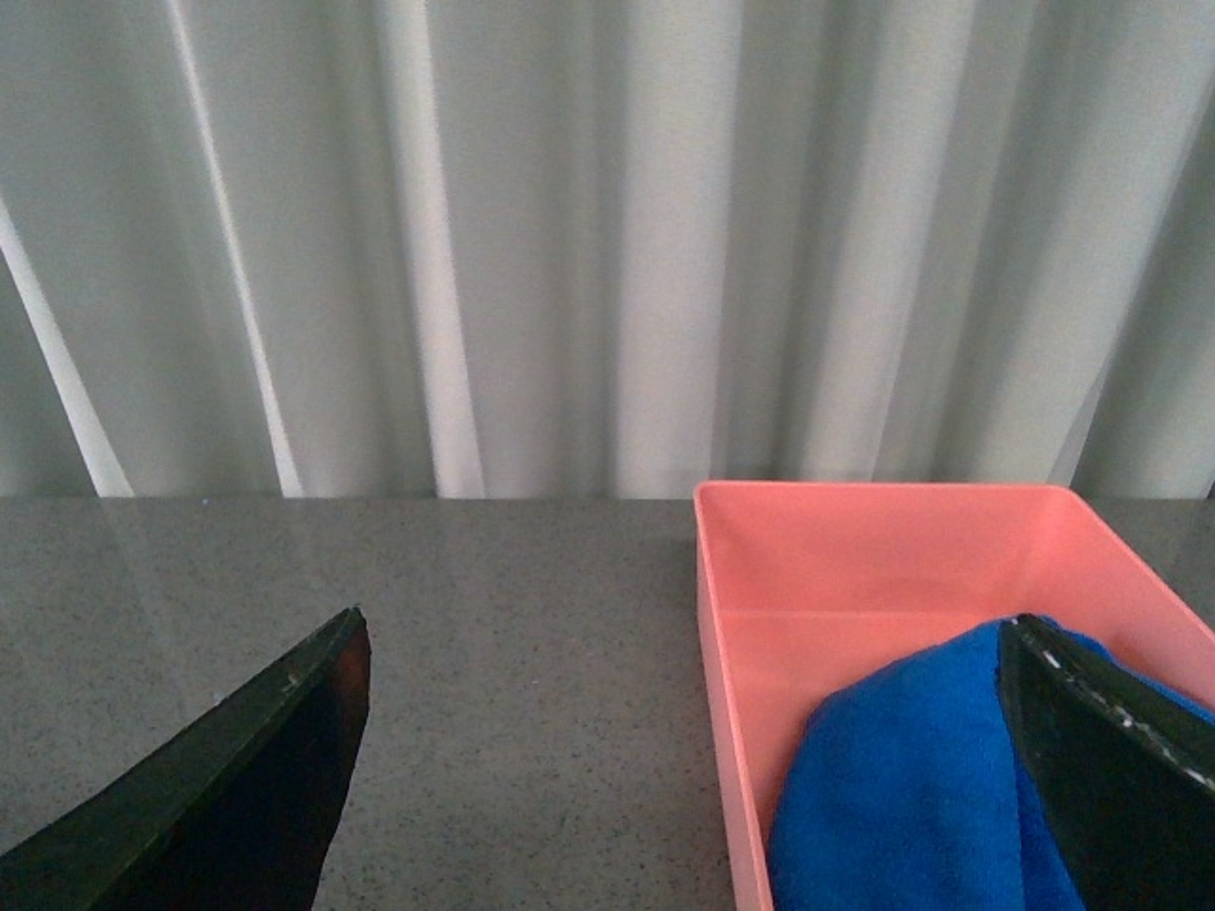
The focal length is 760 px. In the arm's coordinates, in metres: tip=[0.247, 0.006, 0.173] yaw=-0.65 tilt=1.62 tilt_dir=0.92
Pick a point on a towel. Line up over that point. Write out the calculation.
Towel: at (912, 799)
Spot straight below the gripper: below the image
Gap right in the image ≈ 0.119 m
Gap up in the image ≈ 0.144 m
Image right, in the arm's axes = (cos(yaw), sin(yaw)) = (cos(-0.65), sin(-0.65)) = (0.796, -0.605)
Image up, in the arm's axes = (-sin(yaw), cos(yaw)) = (0.605, 0.796)
Move = gap right × image right + gap up × image up = 0.119 × (0.796, -0.605) + 0.144 × (0.605, 0.796) = (0.182, 0.043) m
New position = tip + move = (0.247, 0.006) + (0.182, 0.043) = (0.429, 0.049) m
Length of the move = √(0.182² + 0.043²) = 0.187 m
Lined up already (within 0.02 m)? 0.187 ≥ 0.02, so no
